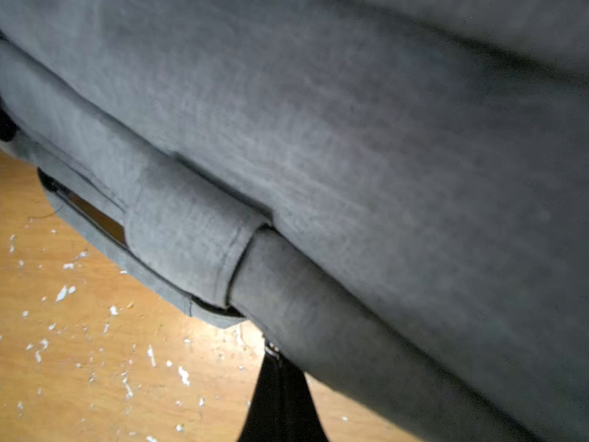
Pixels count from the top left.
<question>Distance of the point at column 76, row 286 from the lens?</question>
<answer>about 154 mm</answer>
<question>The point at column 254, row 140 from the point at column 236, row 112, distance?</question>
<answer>about 9 mm</answer>
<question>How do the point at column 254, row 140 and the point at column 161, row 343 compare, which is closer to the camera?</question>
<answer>the point at column 254, row 140</answer>
